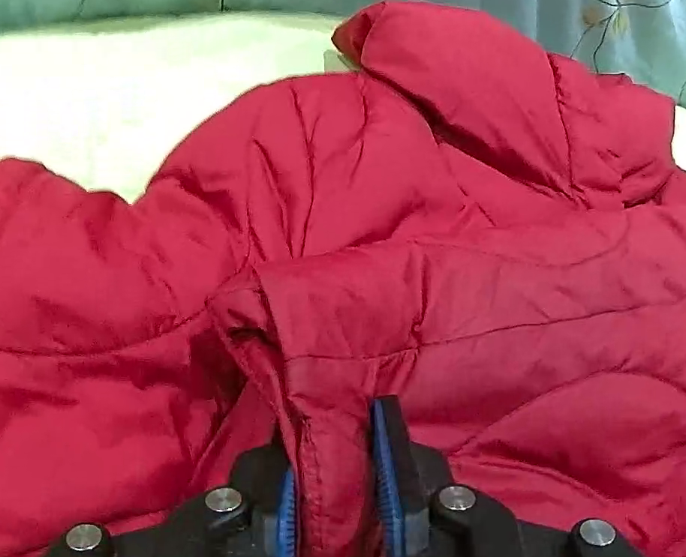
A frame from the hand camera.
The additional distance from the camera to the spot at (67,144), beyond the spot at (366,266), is 5 centimetres.
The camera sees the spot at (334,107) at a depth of 21 centimetres.
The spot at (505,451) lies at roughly 14 centimetres from the camera.
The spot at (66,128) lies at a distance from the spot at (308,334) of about 19 centimetres.
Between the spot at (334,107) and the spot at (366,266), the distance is 10 centimetres.
